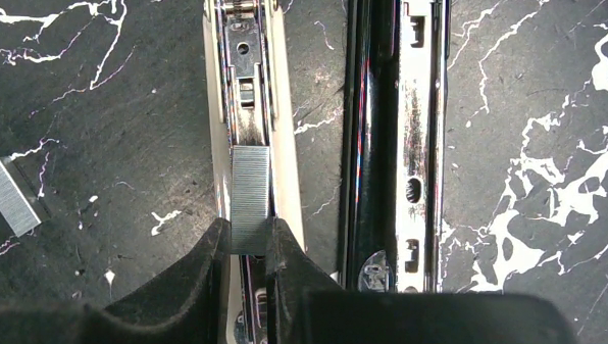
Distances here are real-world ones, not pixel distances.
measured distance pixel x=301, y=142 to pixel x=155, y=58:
7 cm
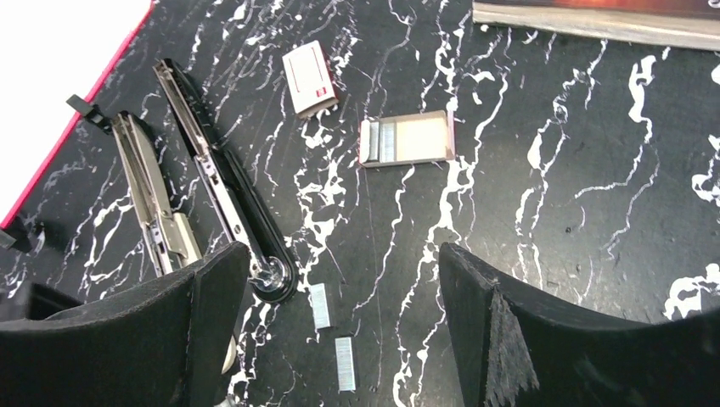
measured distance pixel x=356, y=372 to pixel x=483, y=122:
21 cm
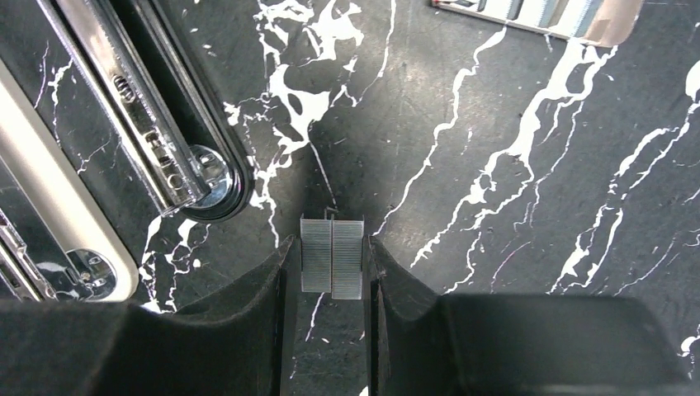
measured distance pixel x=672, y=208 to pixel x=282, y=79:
20 cm
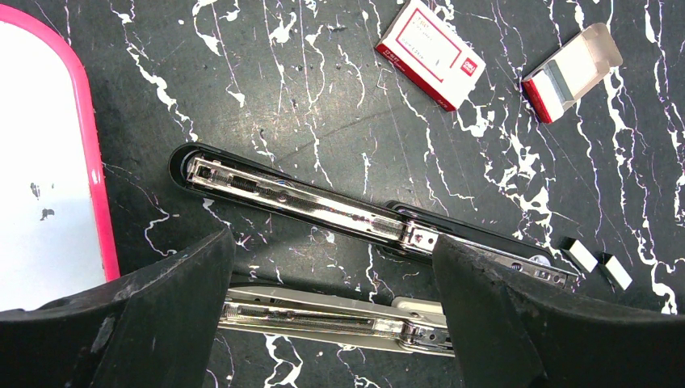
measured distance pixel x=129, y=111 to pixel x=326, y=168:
12 cm
